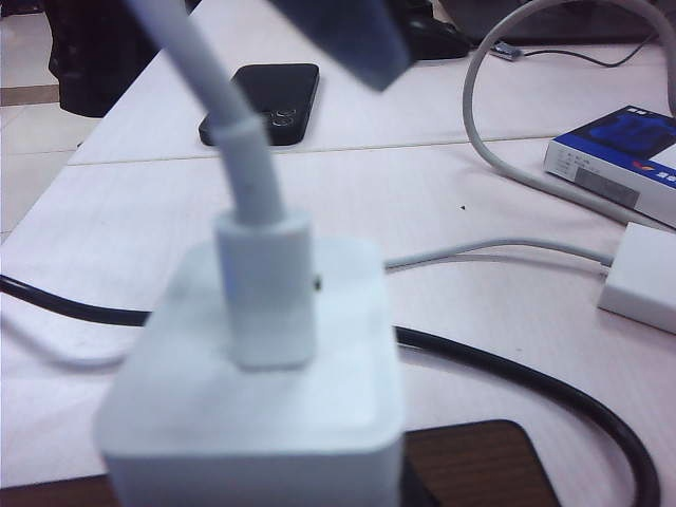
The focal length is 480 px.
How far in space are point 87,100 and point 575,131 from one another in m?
1.627

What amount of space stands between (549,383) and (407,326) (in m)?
0.065

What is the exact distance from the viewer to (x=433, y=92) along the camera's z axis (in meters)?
0.465

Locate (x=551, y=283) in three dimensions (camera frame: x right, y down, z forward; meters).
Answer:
(0.107, 0.016, 0.248)

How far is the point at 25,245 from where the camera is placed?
0.962 feet

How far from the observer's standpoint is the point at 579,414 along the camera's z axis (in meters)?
0.189

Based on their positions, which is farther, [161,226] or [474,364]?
[161,226]

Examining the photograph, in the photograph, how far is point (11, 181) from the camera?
1.925 metres

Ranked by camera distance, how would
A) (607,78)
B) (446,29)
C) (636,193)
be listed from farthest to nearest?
(446,29), (607,78), (636,193)

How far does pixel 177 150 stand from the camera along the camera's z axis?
387 mm

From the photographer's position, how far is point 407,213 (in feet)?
0.997

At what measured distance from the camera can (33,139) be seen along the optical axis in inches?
87.59

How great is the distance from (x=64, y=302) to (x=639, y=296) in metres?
0.271

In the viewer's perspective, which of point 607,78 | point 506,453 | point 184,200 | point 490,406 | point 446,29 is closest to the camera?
point 506,453

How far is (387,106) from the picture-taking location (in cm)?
44.1

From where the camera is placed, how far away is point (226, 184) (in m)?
0.339

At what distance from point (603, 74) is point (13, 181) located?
7.034 ft

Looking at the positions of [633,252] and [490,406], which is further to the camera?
[633,252]

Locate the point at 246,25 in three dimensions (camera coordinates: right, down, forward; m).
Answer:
(-0.140, -0.325, 0.694)

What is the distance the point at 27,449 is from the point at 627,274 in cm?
26.9

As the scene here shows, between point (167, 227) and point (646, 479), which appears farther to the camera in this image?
point (167, 227)

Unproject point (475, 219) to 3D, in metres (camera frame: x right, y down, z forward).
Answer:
(0.081, -0.020, 0.295)

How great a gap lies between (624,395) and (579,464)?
0.040m
